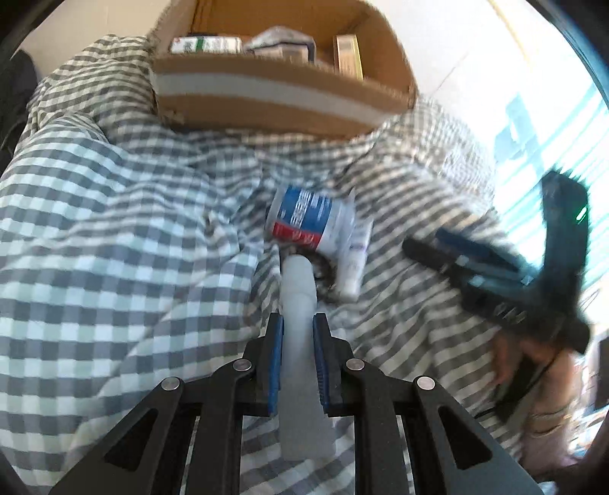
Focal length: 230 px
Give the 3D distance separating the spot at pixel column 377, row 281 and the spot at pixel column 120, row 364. Straight line: 22.7 centimeters.
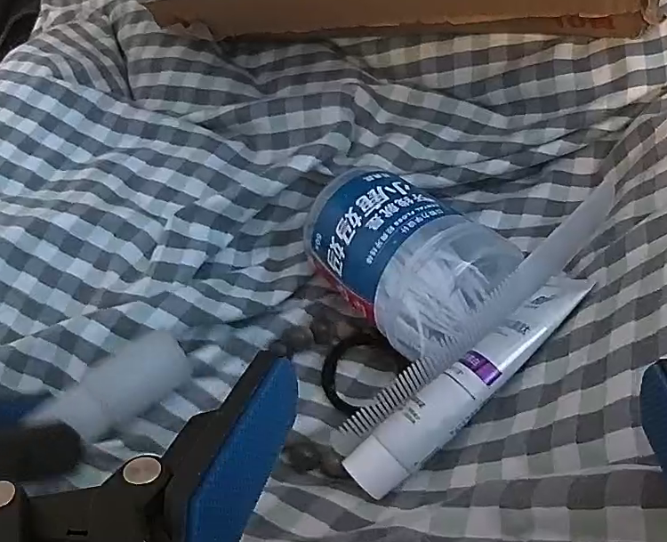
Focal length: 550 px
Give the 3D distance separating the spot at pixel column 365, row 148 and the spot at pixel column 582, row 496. Straight line: 20.4 centimeters.
